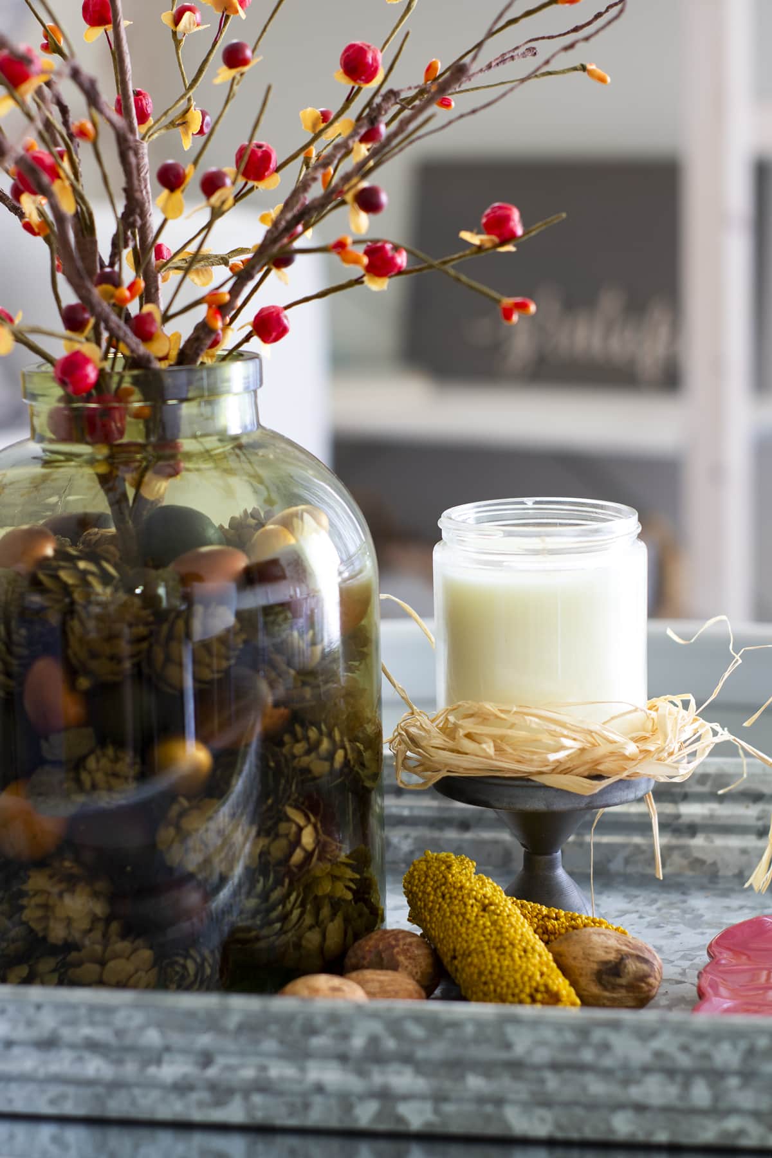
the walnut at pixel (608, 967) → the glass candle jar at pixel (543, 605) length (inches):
5.6
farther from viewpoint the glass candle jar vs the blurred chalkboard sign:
blurred chalkboard sign
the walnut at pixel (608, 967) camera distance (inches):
28.0
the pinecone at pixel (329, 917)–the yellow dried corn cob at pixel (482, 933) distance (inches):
2.3
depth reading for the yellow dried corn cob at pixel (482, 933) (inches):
28.0
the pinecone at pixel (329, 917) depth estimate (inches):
28.6
